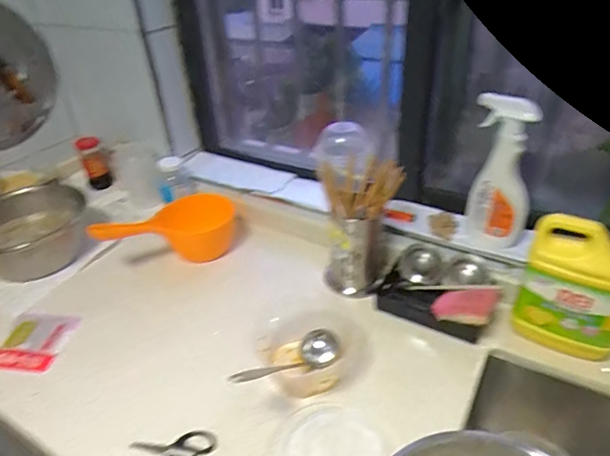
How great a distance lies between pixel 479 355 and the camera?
0.741 meters

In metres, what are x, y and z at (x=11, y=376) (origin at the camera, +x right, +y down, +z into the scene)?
(-0.483, 0.245, 0.741)

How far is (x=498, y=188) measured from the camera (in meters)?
0.778

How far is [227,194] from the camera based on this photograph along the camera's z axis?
3.440 feet

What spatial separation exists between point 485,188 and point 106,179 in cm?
100.3

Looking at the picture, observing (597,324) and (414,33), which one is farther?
(414,33)

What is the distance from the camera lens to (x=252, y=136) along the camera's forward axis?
4.388 ft

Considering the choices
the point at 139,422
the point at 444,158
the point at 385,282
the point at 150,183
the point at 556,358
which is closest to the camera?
the point at 139,422

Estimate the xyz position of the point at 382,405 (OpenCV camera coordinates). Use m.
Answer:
(0.112, 0.257, 0.650)

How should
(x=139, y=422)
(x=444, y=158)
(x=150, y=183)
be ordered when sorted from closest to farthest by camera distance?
(x=139, y=422) < (x=444, y=158) < (x=150, y=183)

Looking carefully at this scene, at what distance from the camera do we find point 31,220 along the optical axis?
1.034 meters

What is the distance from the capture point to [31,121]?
3.927ft

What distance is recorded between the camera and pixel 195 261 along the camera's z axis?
97.0cm

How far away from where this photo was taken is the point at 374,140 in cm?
120.6

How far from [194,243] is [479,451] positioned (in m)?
0.705

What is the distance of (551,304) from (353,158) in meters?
0.410

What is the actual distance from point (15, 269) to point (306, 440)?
682mm

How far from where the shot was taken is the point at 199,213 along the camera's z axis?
971 mm

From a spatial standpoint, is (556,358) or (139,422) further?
(556,358)

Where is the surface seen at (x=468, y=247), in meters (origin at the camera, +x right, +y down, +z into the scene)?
(0.304, 0.036, 0.840)

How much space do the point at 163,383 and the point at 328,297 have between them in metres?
0.323

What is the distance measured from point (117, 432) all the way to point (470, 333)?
56.7 cm

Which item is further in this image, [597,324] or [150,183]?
[150,183]
